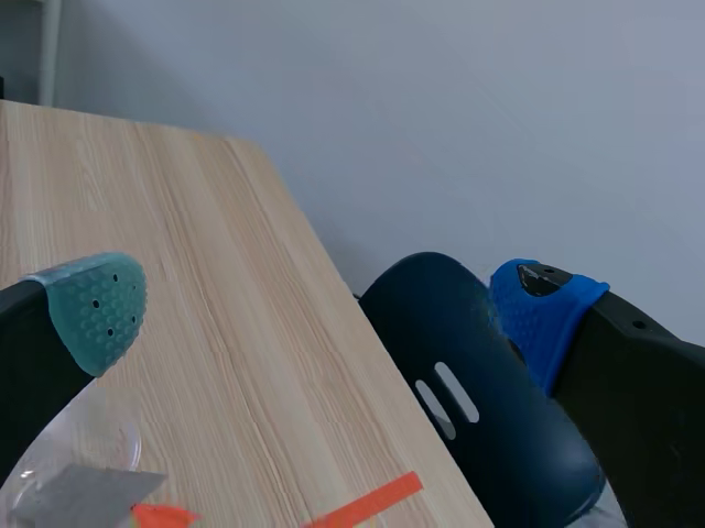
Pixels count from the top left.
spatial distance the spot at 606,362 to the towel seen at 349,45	Not visible.
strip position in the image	89,496
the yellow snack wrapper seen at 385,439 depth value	Not in frame.
